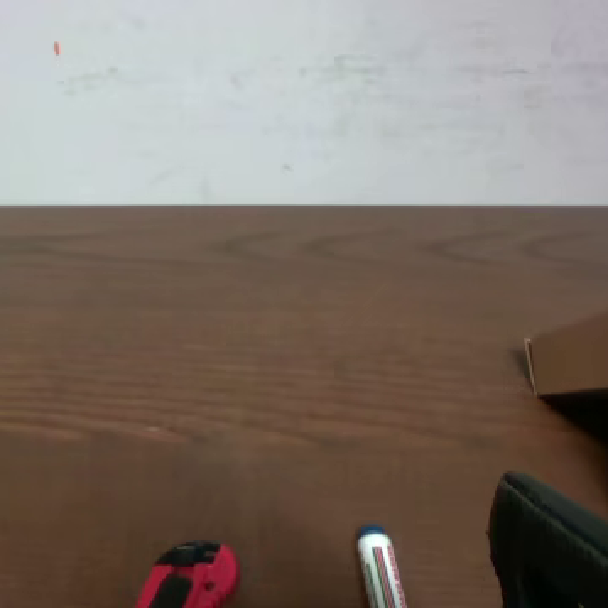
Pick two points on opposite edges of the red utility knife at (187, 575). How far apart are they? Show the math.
True span ≈ 3.9 cm
Edges: (151, 575), (238, 575)
Span in pixels = 238 - 151 = 87 px
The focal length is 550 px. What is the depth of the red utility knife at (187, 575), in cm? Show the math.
Distance from the camera = focal length * true span / span in pixels = 550 * 3.9 / 87 = 24.7 cm
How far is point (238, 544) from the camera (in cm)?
26.7
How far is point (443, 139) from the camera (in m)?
0.54
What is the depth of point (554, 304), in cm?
43.7
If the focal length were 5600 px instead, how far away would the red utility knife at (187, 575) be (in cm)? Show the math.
Distance from the camera = focal length * true span / span in pixels = 5600 * 3.9 / 87 = 251.0 cm
